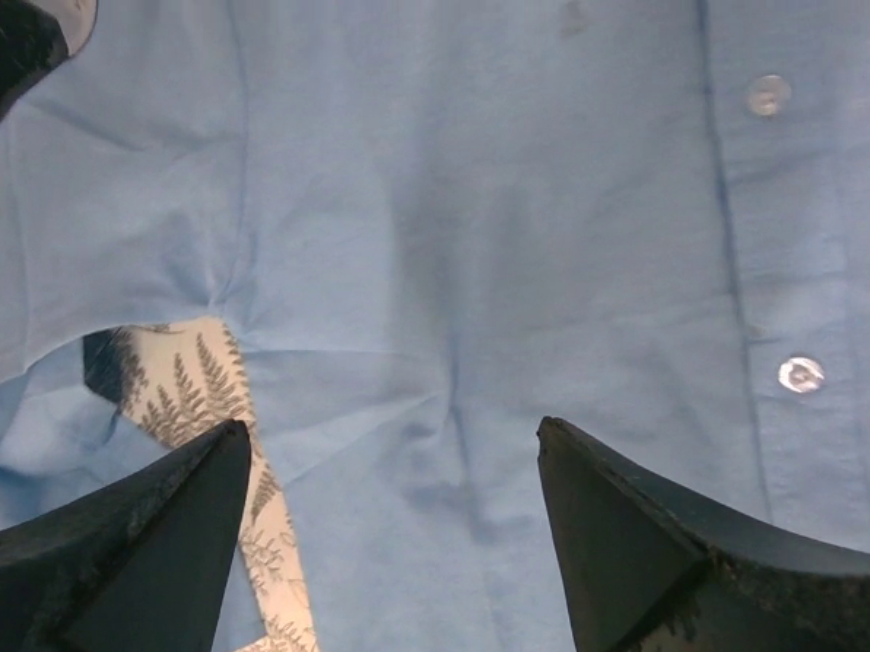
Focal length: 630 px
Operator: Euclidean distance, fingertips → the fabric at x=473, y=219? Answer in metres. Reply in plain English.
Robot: Distance from the claw tips to the fabric at x=473, y=219 is estimated at 0.118 m.
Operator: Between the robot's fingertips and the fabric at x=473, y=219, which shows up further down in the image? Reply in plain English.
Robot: The robot's fingertips are further down in the image.
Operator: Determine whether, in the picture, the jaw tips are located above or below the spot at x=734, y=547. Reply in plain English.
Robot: In the picture, the jaw tips are above the spot at x=734, y=547.
